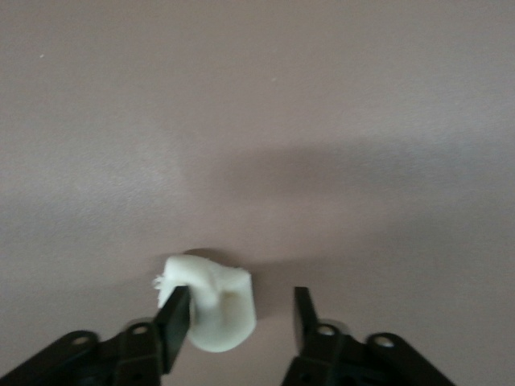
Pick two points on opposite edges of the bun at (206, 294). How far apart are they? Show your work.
Actual span ≈ 4.1 cm
Edge pixels: (193, 343), (216, 263)
Span in the image = √((216 − 193)² + (343 − 263)²) = 83 px
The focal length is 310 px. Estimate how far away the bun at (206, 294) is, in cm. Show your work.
Distance from the camera = focal length × actual span / span in the image = 310 × 4.1 / 83 = 15.3 cm
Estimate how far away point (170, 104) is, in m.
0.17
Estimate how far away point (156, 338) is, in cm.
11.5
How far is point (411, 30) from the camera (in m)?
0.18
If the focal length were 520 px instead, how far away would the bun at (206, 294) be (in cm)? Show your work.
Distance from the camera = focal length × actual span / span in the image = 520 × 4.1 / 83 = 25.7 cm
